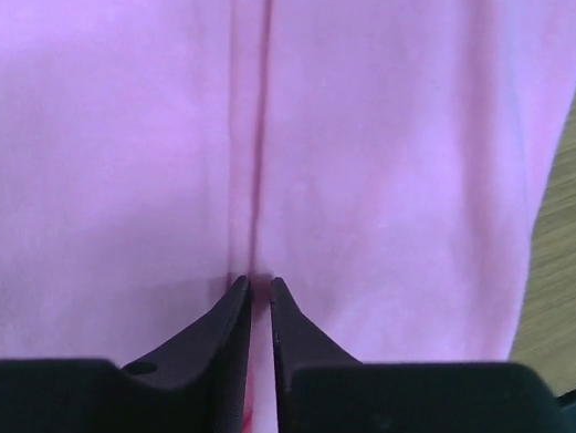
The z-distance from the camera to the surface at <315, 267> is 152 millimetres.
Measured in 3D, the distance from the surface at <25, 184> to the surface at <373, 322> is 127 millimetres.
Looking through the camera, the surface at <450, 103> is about 148 millimetres away.
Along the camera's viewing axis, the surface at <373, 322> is 167 millimetres out.
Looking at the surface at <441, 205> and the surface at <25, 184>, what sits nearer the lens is the surface at <25, 184>.
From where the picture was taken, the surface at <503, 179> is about 160 millimetres away.
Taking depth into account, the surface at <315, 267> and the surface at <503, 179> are 76 millimetres apart.
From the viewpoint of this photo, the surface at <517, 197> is 164 millimetres away.
